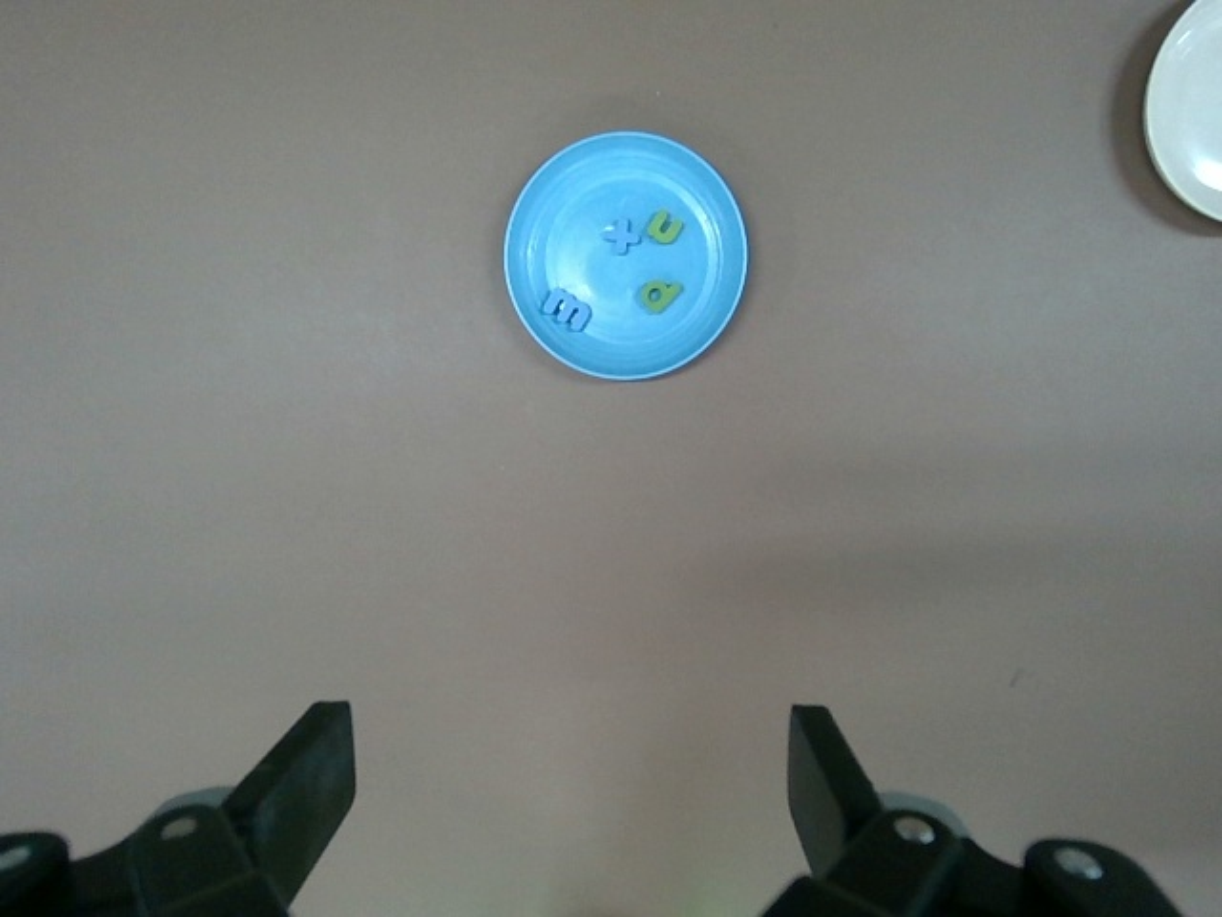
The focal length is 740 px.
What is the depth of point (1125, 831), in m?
0.68
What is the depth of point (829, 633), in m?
0.66
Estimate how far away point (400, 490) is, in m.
0.66
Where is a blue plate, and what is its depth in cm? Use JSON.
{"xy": [625, 239], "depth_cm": 62.2}
